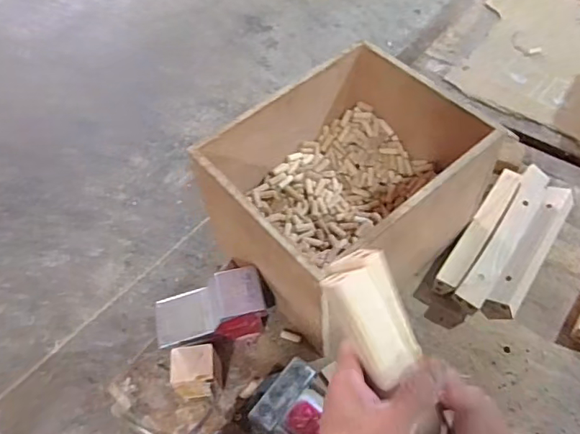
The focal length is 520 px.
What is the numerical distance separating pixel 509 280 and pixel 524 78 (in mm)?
478

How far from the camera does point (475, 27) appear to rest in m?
1.124

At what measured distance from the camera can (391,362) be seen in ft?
1.448

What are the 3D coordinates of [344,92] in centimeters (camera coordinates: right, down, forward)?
(8.6, -19.7, 82.3)

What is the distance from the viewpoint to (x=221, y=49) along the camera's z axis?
2556 millimetres

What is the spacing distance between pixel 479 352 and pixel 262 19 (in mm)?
2232

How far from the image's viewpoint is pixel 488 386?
28.53 inches

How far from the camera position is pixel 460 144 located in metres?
0.736

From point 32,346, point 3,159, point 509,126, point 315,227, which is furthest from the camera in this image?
point 3,159

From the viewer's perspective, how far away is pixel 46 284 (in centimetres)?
178.2

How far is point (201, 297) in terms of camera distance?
0.753 metres

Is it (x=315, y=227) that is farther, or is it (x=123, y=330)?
(x=123, y=330)

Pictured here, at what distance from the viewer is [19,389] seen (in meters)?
1.545

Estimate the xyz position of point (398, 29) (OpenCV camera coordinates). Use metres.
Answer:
(0.514, -0.894, 2.475)

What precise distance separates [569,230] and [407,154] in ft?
0.952

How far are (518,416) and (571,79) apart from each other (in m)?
0.674

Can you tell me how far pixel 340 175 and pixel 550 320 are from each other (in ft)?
1.234

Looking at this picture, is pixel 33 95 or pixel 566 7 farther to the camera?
pixel 33 95

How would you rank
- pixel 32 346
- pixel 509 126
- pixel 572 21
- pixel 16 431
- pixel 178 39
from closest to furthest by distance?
pixel 509 126, pixel 572 21, pixel 16 431, pixel 32 346, pixel 178 39

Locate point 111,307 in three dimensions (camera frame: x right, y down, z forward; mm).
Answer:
(-573, 291, 1677)

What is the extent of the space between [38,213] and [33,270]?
10.13 inches

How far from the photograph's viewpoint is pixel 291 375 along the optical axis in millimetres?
638

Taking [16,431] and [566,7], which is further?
[16,431]
